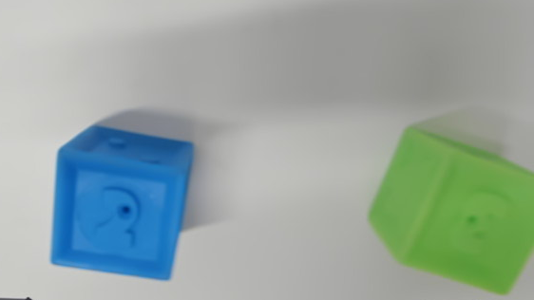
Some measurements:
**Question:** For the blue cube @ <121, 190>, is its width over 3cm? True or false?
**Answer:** true

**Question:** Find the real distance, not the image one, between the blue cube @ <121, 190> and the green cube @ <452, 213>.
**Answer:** ~14cm

